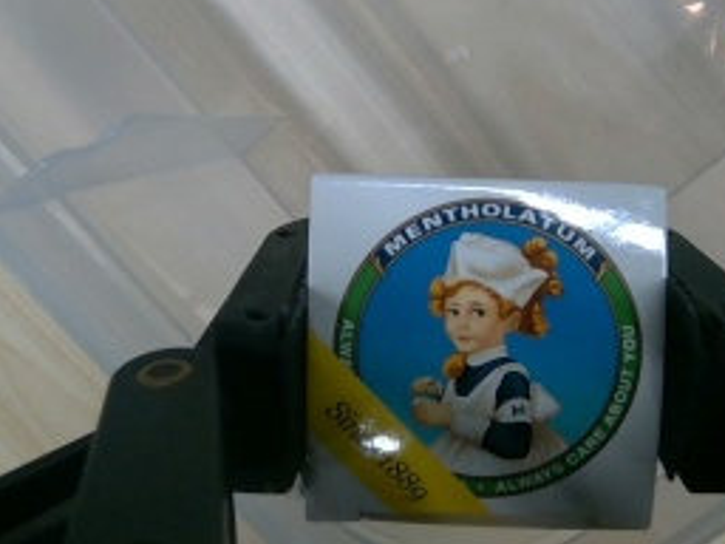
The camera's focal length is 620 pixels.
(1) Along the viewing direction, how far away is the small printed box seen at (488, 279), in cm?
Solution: 8.2
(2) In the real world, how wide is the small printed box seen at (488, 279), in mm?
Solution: 47
